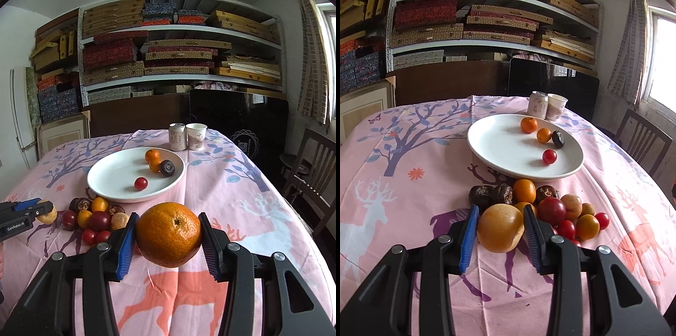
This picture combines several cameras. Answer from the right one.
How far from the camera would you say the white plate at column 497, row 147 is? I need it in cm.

34 cm

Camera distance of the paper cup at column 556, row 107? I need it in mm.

489 mm

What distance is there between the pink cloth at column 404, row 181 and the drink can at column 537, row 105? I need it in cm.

43 cm

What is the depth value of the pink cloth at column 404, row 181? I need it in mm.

238 mm

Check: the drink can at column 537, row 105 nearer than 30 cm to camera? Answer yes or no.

no

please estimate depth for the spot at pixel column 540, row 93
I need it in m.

0.49 m

